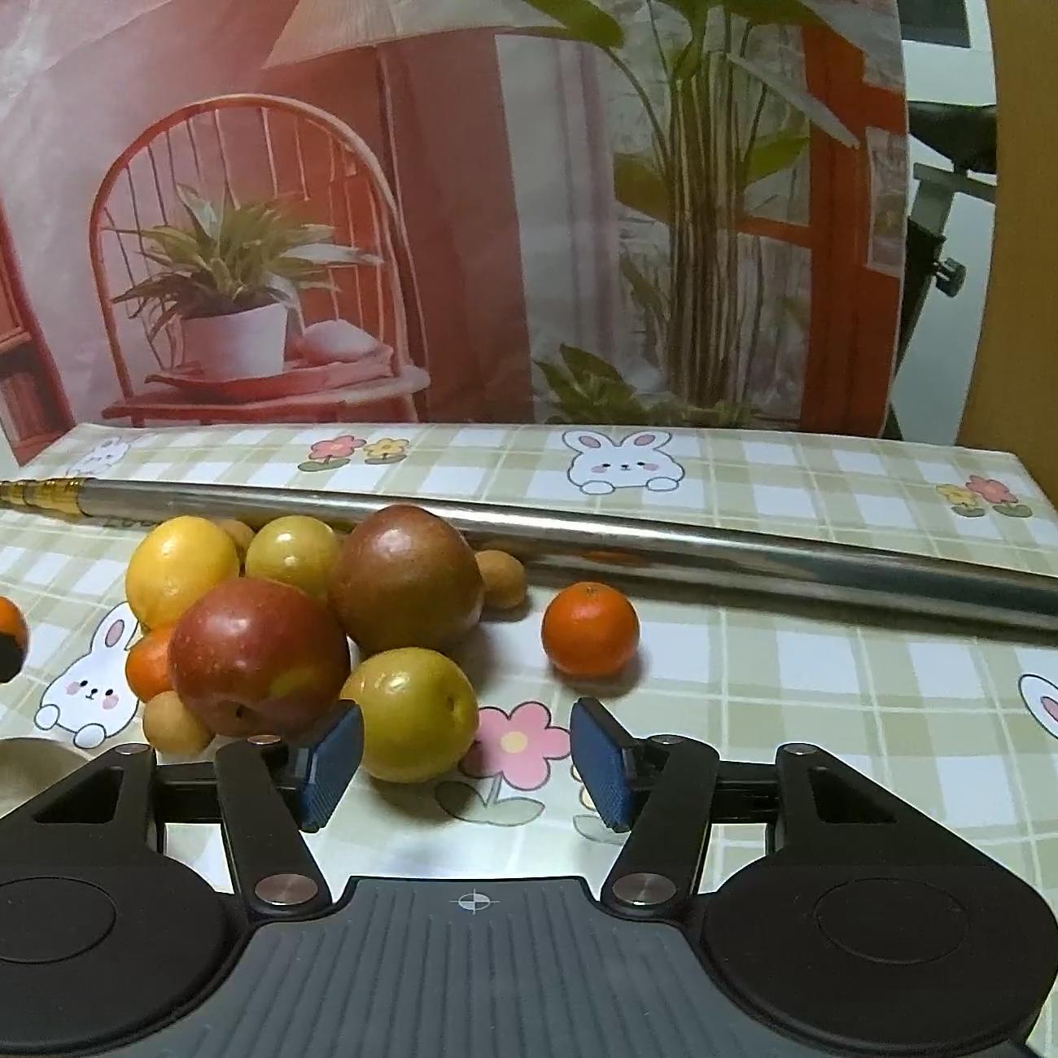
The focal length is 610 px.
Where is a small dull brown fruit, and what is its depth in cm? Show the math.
Location: (501, 570)
Endpoints: (497, 550), (509, 609)
Apparent size = sqrt((509 - 497)**2 + (609 - 550)**2) = 60 px
Physical size ~ 2.9 cm
Distance = focal length * physical size / apparent size = 610 * 2.9 / 60 = 29.5 cm
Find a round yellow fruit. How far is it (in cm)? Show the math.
Location: (415, 699)
Endpoints: (393, 649), (434, 777)
Apparent size = sqrt((434 - 393)**2 + (777 - 649)**2) = 134 px
Physical size ~ 4.9 cm
Distance = focal length * physical size / apparent size = 610 * 4.9 / 134 = 22.3 cm
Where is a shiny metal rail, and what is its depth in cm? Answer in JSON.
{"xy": [940, 592], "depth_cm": 23.3}
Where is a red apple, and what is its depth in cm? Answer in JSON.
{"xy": [257, 655], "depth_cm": 21.7}
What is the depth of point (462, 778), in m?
0.227
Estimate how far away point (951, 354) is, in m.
0.775
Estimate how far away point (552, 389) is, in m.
0.666
